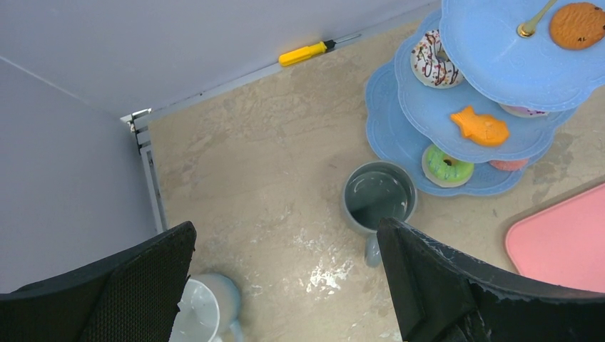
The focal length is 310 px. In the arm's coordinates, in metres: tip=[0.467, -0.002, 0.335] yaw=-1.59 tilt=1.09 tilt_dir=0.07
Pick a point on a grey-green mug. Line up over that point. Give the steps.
Grey-green mug: at (379, 192)
Spot straight below the gripper: (334, 245)
Offset right in the image ≈ 0.067 m
Offset up in the image ≈ 0.073 m
Image right, in the arm's axes = (cos(yaw), sin(yaw)) = (cos(-1.59), sin(-1.59)) = (-0.019, -1.000)
Image up, in the arm's axes = (-sin(yaw), cos(yaw)) = (1.000, -0.019)
Move = offset right × image right + offset up × image up = 0.067 × (-0.019, -1.000) + 0.073 × (1.000, -0.019) = (0.072, -0.068) m
Goal = tip + move = (0.467, -0.002) + (0.072, -0.068) = (0.539, -0.070) m
Length of the move = √(0.072² + (-0.068)²) = 0.099 m
Lined up before the move (within 0.02 m)? 0.099 ≥ 0.02, so no
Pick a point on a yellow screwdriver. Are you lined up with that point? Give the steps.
Yellow screwdriver: at (305, 53)
Spot straight below the gripper: (334, 245)
Offset right in the image ≈ -0.043 m
Offset up in the image ≈ 0.319 m
Image right, in the arm's axes = (cos(yaw), sin(yaw)) = (cos(-1.59), sin(-1.59)) = (-0.019, -1.000)
Image up, in the arm's axes = (-sin(yaw), cos(yaw)) = (1.000, -0.019)
Move = offset right × image right + offset up × image up = -0.043 × (-0.019, -1.000) + 0.319 × (1.000, -0.019) = (0.320, 0.037) m
Goal = tip + move = (0.467, -0.002) + (0.320, 0.037) = (0.787, 0.035) m
Length of the move = √(0.320² + 0.037²) = 0.322 m
Lined up (within 0.02 m)? 0.322 ≥ 0.02, so no
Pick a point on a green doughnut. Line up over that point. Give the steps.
Green doughnut: at (448, 171)
Spot straight below the gripper: (334, 245)
Offset right in the image ≈ 0.157 m
Offset up in the image ≈ 0.095 m
Image right, in the arm's axes = (cos(yaw), sin(yaw)) = (cos(-1.59), sin(-1.59)) = (-0.019, -1.000)
Image up, in the arm's axes = (-sin(yaw), cos(yaw)) = (1.000, -0.019)
Move = offset right × image right + offset up × image up = 0.157 × (-0.019, -1.000) + 0.095 × (1.000, -0.019) = (0.092, -0.159) m
Goal = tip + move = (0.467, -0.002) + (0.092, -0.159) = (0.559, -0.161) m
Length of the move = √(0.092² + (-0.159)²) = 0.184 m
Lined up before the move (within 0.02 m)? 0.184 ≥ 0.02, so no
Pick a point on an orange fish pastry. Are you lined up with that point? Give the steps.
Orange fish pastry: at (484, 128)
Spot straight below the gripper: (334, 245)
Offset right in the image ≈ 0.180 m
Offset up in the image ≈ 0.124 m
Image right, in the arm's axes = (cos(yaw), sin(yaw)) = (cos(-1.59), sin(-1.59)) = (-0.019, -1.000)
Image up, in the arm's axes = (-sin(yaw), cos(yaw)) = (1.000, -0.019)
Move = offset right × image right + offset up × image up = 0.180 × (-0.019, -1.000) + 0.124 × (1.000, -0.019) = (0.121, -0.182) m
Goal = tip + move = (0.467, -0.002) + (0.121, -0.182) = (0.588, -0.184) m
Length of the move = √(0.121² + (-0.182)²) = 0.219 m
Lined up (within 0.02 m)? 0.219 ≥ 0.02, so no
